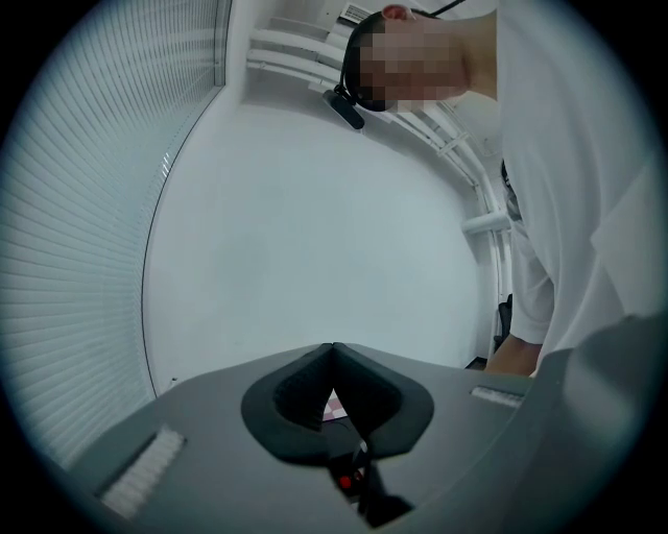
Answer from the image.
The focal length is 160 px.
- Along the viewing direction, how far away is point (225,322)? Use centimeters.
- 64.8 centimeters
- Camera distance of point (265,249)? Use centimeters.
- 76.6 centimeters
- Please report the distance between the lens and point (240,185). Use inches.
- 28.6 inches
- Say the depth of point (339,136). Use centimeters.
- 104.1 centimeters
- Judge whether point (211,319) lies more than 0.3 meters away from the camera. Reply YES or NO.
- YES
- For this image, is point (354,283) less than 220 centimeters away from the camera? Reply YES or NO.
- YES
